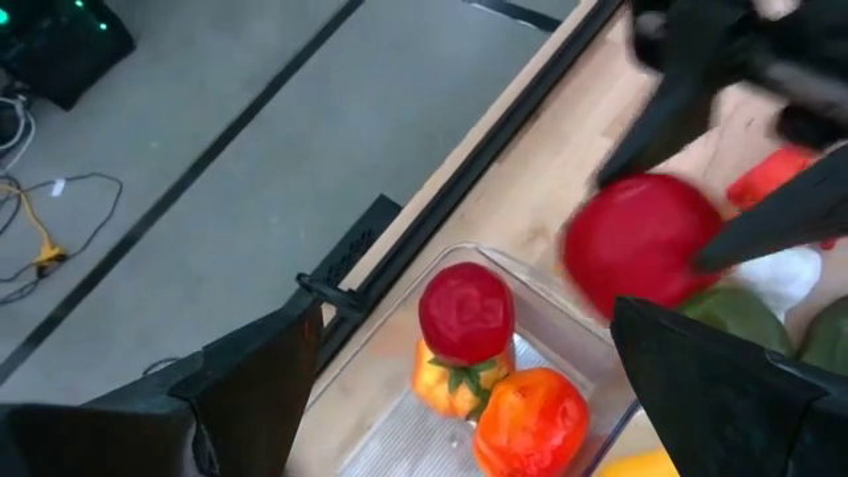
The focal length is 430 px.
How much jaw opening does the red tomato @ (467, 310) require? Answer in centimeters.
6.1 cm
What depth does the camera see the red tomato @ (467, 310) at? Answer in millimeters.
273 mm
